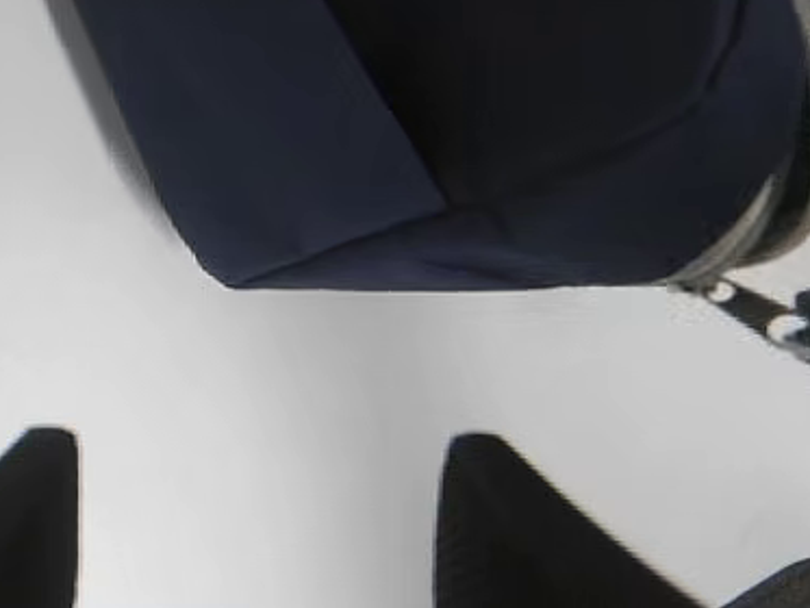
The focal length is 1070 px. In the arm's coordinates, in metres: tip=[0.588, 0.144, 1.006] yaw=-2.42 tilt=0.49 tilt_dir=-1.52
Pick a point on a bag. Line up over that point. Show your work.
Bag: pixel (511, 31)
Where the gripper would land: (30, 357)
Error right in the picture ~ 0.063 m
Error up in the picture ~ 0.073 m
Picture right, in the arm's axes = (cos(yaw), sin(yaw)) = (cos(-2.42), sin(-2.42)) = (-0.751, -0.661)
Picture up, in the arm's axes = (-sin(yaw), cos(yaw)) = (0.661, -0.751)
Move = error right * picture right + error up * picture up = 0.063 * (-0.751, -0.661) + 0.073 * (0.661, -0.751) = (0.001, -0.096) m
New position = tip + move = (0.588, 0.144) + (0.001, -0.096) = (0.589, 0.048) m
Distance to move = sqrt(0.001**2 + (-0.096)**2) = 0.096 m
Lined up to begin with (within 0.02 m)? 0.096 >= 0.02, so no
